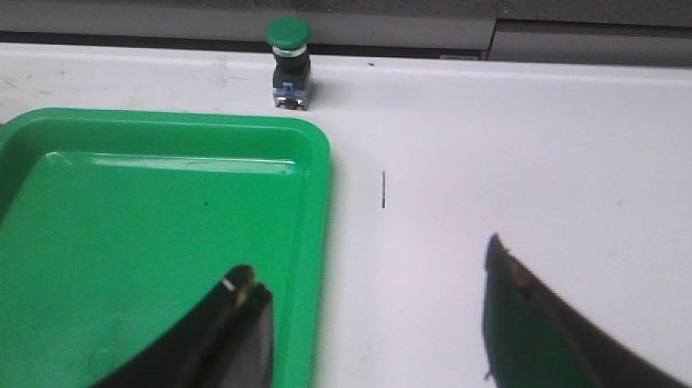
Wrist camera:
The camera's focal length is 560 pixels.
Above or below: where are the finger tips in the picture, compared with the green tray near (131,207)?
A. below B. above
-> A
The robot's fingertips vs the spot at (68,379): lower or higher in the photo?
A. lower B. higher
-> B
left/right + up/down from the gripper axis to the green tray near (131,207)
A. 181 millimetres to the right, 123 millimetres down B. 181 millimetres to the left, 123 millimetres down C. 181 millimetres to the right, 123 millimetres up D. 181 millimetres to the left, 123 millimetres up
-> B
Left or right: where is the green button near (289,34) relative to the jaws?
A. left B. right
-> A
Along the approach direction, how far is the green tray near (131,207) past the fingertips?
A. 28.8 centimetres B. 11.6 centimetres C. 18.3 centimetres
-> A
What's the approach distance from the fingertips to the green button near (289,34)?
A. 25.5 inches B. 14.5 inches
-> B
